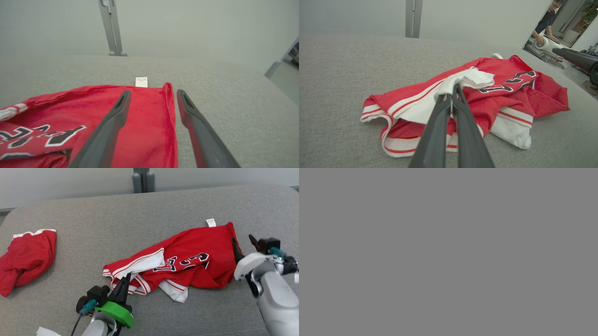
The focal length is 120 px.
distance from camera to the spot at pixel (353,106): 158 mm
depth reading for the spot at pixel (422,27): 654 mm
viewer distance to the spot at pixel (328,10): 453 mm
